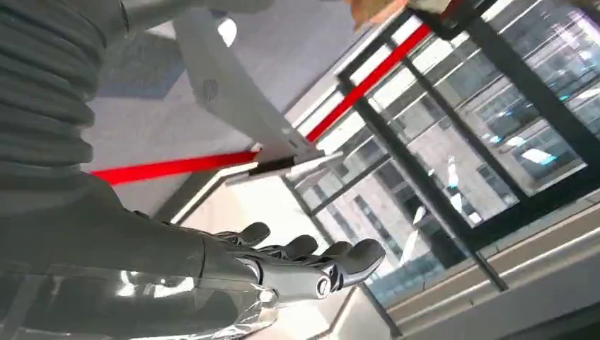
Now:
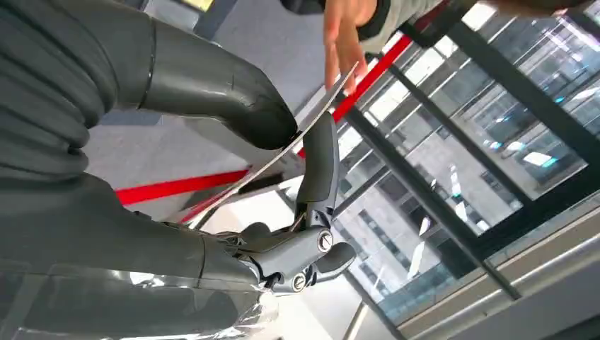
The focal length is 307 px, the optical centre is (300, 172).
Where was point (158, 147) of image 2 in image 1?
[160, 122]
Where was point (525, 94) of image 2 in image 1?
[529, 89]
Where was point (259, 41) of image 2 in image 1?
[268, 19]
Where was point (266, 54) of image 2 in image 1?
[274, 34]
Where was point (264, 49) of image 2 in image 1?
[273, 28]
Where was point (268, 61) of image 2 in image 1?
[276, 40]
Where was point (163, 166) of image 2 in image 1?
[164, 141]
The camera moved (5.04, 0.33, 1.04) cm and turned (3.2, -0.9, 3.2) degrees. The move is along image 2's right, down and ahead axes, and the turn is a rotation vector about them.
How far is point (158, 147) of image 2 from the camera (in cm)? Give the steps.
Match in image 1: (160, 122)
Lens distortion: small
Corrected for the turn = (160, 122) rotated by (-3.2, 0.9, -3.2) degrees = (165, 147)
Shift in x = 165 - 158 = 7 px, too small to triangulate
Depth by eye ~ 219.8 cm
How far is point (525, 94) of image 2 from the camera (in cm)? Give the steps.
Match in image 1: (529, 89)
Lens distortion: small
Corrected for the turn = (529, 89) rotated by (-3.2, 0.9, -3.2) degrees = (529, 94)
Shift in x = 529 - 525 = 4 px, too small to triangulate
Depth by eye ~ 258.7 cm
